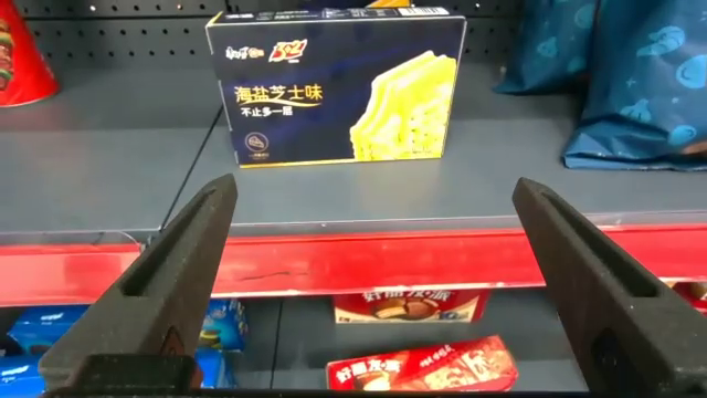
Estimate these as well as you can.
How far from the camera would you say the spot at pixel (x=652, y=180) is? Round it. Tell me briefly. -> Measured from the camera, the spot at pixel (x=652, y=180) is 26cm away.
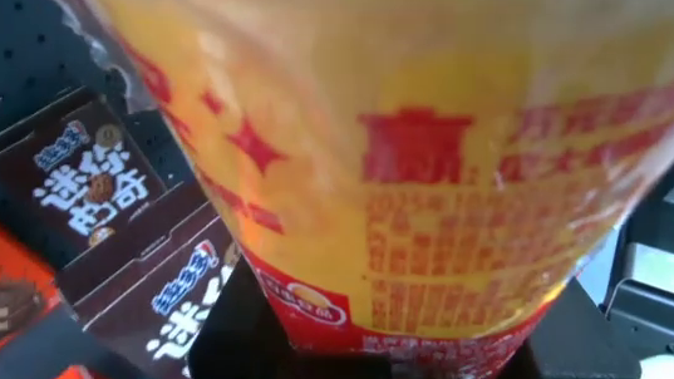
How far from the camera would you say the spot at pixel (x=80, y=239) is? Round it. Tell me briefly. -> Measured from the camera, the spot at pixel (x=80, y=239) is 35cm away.
